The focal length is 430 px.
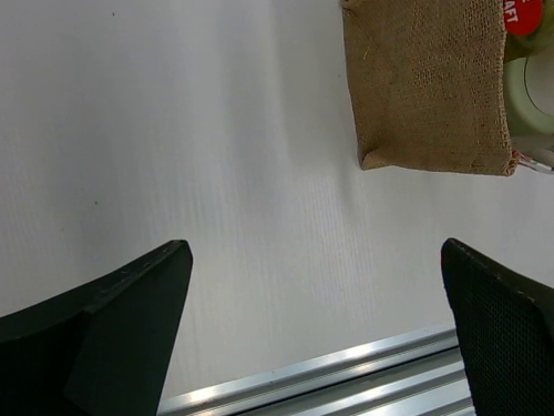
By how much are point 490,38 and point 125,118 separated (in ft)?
0.774

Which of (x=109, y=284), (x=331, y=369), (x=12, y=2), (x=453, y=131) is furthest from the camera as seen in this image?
(x=331, y=369)

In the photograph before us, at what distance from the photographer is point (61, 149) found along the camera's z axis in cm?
29.8

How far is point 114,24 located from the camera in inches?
11.79

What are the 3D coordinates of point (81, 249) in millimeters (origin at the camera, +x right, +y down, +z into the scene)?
(-134, 28, 307)

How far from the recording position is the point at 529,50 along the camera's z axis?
0.212 m

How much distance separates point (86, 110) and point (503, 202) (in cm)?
36.8

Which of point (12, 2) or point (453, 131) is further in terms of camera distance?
point (12, 2)

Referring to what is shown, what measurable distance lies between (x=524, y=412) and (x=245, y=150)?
26.9 centimetres

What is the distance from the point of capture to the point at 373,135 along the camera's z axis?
1.116 ft

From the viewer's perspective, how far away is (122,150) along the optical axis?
0.308m

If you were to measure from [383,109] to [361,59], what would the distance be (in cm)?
4.5

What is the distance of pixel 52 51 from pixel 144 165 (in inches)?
3.69

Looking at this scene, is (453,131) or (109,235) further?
(109,235)

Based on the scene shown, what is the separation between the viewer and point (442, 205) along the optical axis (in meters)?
0.384

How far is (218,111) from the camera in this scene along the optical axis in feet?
1.059

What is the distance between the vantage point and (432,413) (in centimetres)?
40.1

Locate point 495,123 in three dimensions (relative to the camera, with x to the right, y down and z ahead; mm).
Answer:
(114, -44, 216)

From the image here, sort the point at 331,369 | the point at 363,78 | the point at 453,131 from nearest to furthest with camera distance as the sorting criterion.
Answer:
1. the point at 453,131
2. the point at 363,78
3. the point at 331,369

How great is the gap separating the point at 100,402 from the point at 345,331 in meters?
0.297

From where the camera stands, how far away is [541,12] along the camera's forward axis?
19.3cm

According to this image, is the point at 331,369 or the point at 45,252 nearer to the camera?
the point at 45,252

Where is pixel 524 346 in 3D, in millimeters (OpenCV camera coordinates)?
(51, 29, 86)
